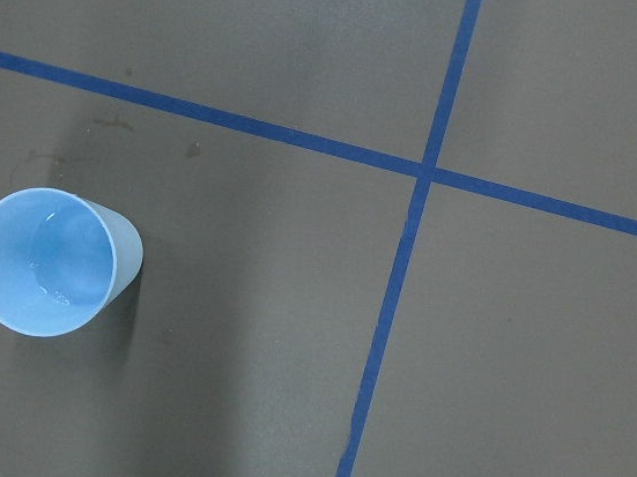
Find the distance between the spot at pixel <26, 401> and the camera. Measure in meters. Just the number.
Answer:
0.36
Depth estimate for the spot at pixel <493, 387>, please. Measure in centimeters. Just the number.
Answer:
37
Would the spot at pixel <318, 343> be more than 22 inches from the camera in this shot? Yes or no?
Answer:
no
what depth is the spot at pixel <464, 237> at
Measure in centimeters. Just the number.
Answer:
36
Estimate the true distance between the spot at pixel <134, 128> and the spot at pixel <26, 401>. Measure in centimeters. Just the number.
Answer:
20
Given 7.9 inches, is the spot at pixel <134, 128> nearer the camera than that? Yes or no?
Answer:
no
